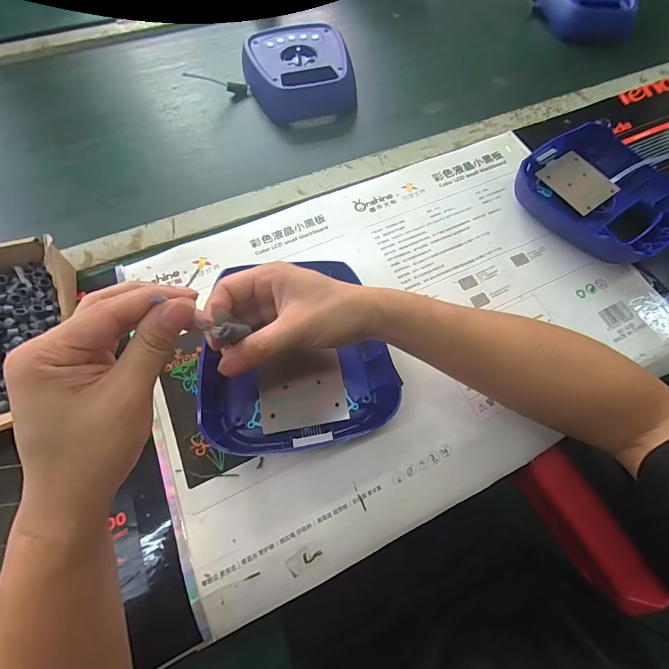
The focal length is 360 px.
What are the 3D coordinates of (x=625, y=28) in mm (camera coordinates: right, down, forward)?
(527, -554, 585)

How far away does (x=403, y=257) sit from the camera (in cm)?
41.7

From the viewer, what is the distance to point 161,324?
8.32 inches

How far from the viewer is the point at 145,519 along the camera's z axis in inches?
13.01

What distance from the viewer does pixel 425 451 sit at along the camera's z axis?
0.337 meters

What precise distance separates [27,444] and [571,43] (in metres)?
0.944

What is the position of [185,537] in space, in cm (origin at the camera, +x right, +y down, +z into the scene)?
(-12.2, 16.6, 32.4)

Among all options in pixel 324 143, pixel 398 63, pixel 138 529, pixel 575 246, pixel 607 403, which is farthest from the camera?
pixel 398 63

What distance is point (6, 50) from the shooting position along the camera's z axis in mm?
605

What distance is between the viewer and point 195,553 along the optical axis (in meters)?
0.319

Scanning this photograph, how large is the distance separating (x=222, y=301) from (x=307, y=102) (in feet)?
1.273

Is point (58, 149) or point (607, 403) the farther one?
point (58, 149)

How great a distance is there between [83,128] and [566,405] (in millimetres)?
691

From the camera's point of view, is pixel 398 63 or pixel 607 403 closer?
pixel 607 403

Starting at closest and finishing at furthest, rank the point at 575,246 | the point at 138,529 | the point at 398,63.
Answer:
the point at 138,529 → the point at 575,246 → the point at 398,63

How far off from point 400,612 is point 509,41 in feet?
2.972

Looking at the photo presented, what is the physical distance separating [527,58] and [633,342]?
0.548 meters

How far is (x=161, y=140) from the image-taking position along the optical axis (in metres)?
0.514

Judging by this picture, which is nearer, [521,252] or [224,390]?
[224,390]

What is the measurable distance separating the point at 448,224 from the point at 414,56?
1.249ft

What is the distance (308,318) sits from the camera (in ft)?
0.882

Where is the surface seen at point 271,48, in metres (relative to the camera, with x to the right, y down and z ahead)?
(-0.093, -0.431, 0.529)

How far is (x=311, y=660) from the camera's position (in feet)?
1.396
